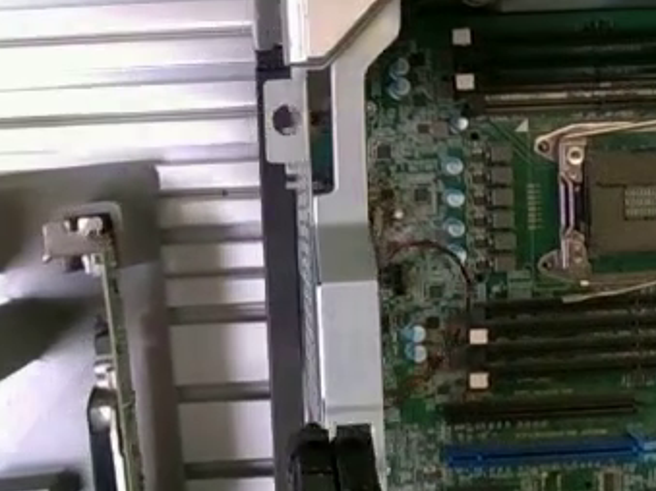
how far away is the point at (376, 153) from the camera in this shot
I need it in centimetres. Approx. 36.1 centimetres.
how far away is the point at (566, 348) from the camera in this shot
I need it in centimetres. Approx. 36.8 centimetres.
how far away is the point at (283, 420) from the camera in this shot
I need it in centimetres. Approx. 36.6 centimetres.
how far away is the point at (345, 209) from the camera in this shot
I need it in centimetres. Approx. 22.5 centimetres.
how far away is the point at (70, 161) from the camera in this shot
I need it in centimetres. Approx. 36.4 centimetres.
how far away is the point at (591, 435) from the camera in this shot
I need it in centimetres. Approx. 37.2 centimetres.
